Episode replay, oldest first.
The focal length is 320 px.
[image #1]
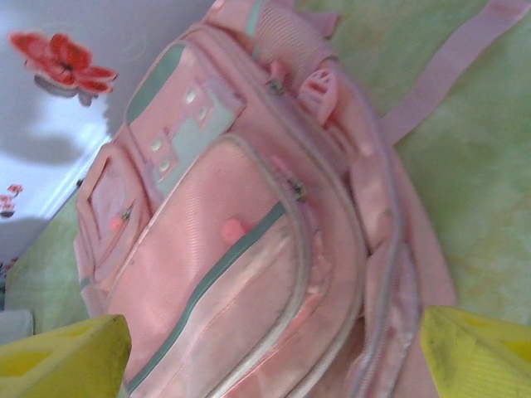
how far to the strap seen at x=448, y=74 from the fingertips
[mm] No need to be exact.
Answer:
229
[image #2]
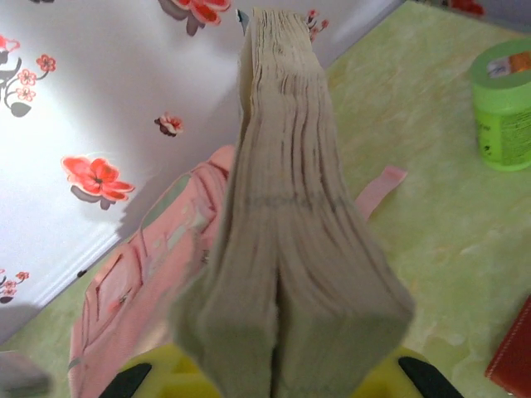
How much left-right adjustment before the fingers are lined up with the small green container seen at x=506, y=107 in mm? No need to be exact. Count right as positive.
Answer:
172
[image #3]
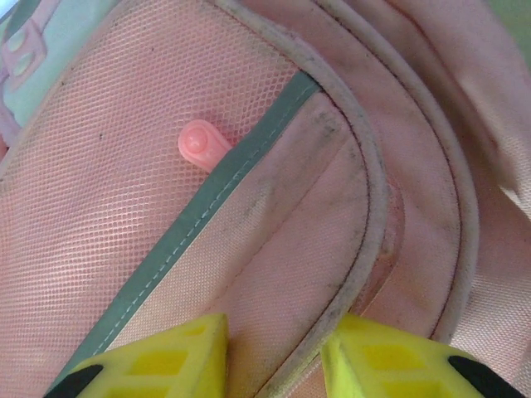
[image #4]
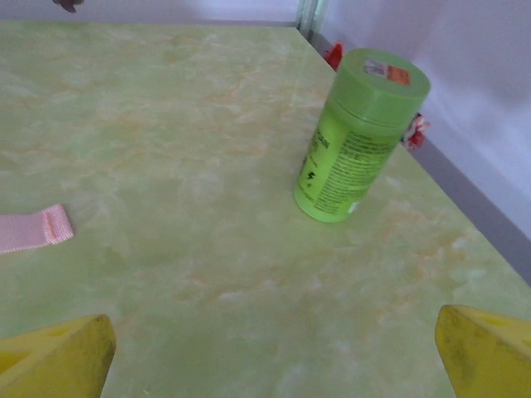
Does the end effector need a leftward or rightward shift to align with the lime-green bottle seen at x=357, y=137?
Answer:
right
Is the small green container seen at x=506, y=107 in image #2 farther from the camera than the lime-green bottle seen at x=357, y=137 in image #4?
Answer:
yes
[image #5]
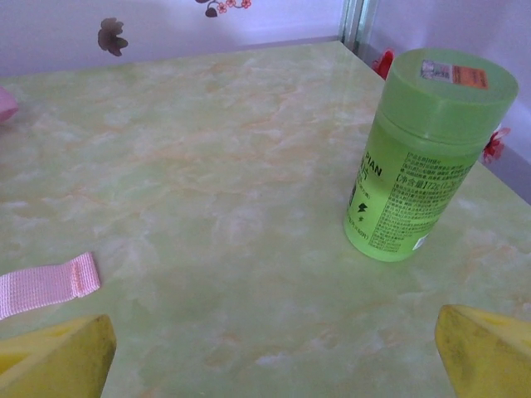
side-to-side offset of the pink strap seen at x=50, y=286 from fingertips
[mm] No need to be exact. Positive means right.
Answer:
-123
